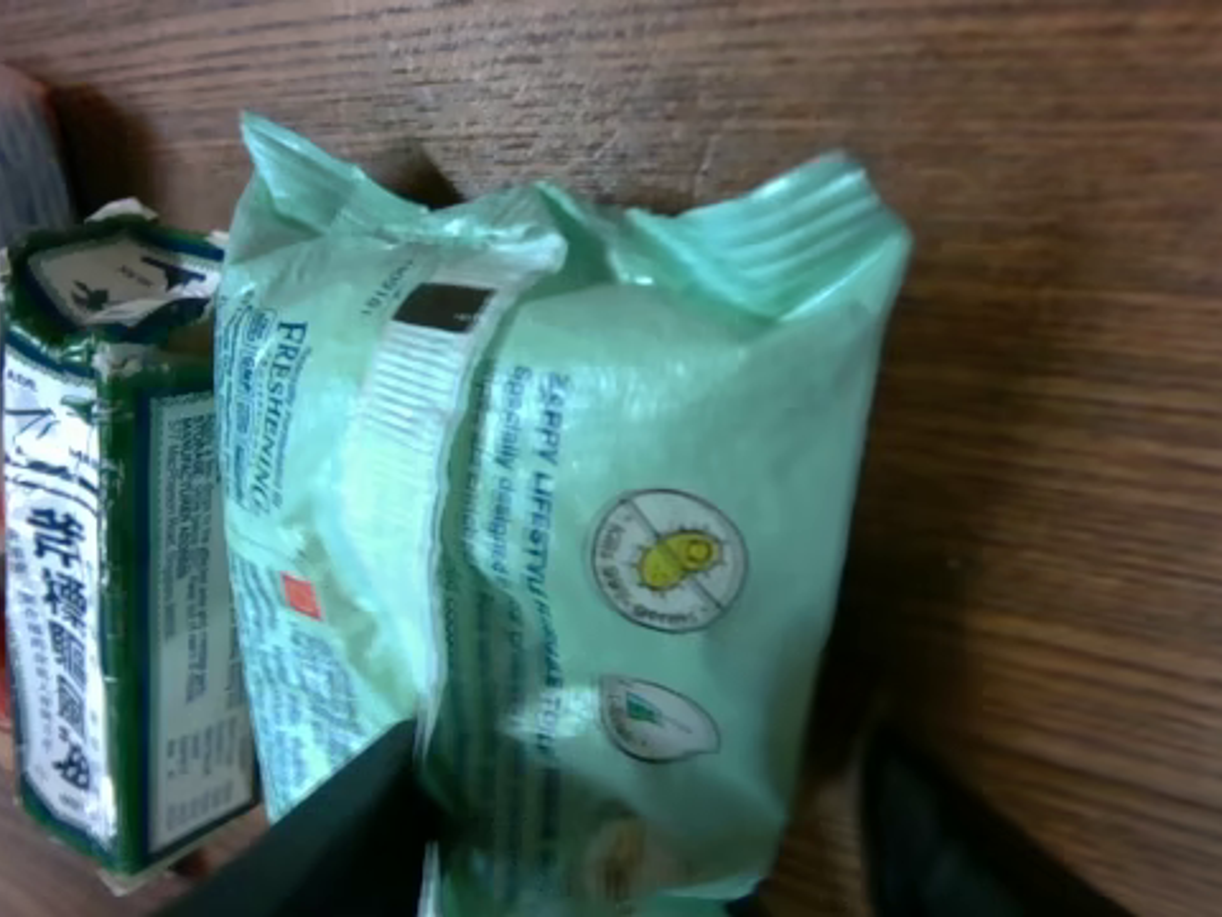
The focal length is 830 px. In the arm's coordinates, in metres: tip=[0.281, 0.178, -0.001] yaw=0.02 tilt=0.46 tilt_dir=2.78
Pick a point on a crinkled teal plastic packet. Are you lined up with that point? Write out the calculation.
Crinkled teal plastic packet: at (563, 597)
Going straight down, the gripper lands at: (647, 759)
Gap right in the image ≈ 0.000 m
Gap up in the image ≈ 0.027 m
Image right, in the arm's axes = (cos(yaw), sin(yaw)) = (cos(0.02), sin(0.02)) = (1.000, 0.020)
Image up, in the arm's axes = (-sin(yaw), cos(yaw)) = (-0.020, 1.000)
Move = gap right × image right + gap up × image up = 0.000 × (1.000, 0.020) + 0.027 × (-0.020, 1.000) = (-0.001, 0.027) m
Goal = tip + move = (0.281, 0.178) + (-0.001, 0.027) = (0.280, 0.205) m
Distance to move = √((-0.001)² + 0.027²) = 0.027 m
Lined up (within 0.02 m)? 0.027 ≥ 0.02, so no
